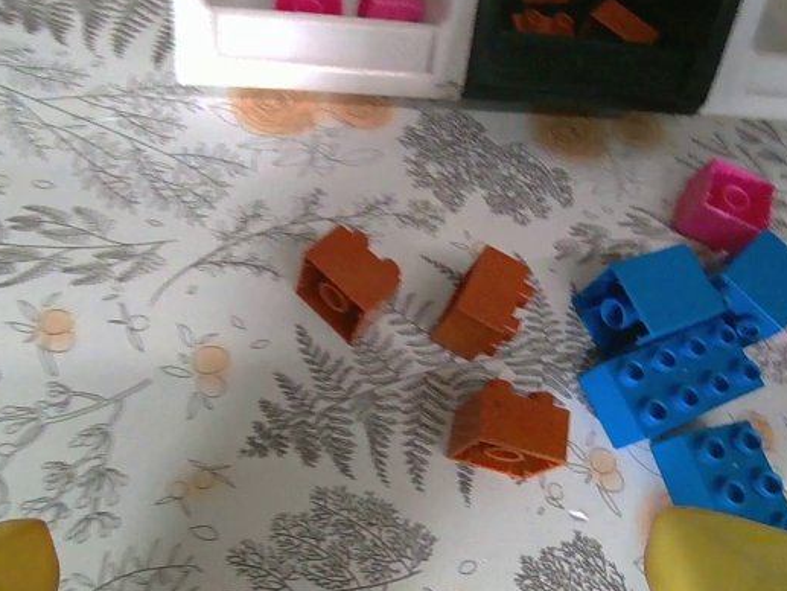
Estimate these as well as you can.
Q1. State the distance between the gripper fingertips and the blue brick at pixel (646, 393). No need to be exact.
A1. approximately 172 millimeters

Q2. tool tip to the orange-brown brick at pixel (344, 284), distance please
No need to be exact.
A2. approximately 123 millimeters

